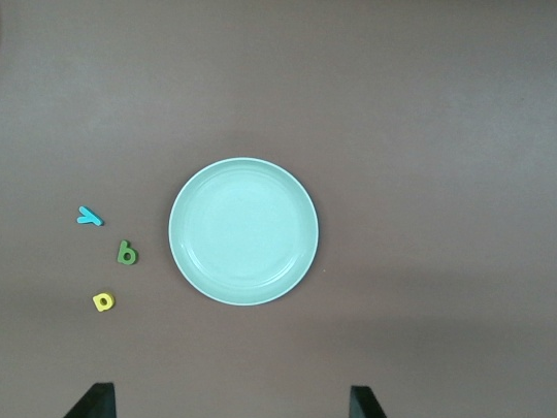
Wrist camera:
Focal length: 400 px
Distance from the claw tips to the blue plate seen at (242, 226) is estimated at 39.8 centimetres.
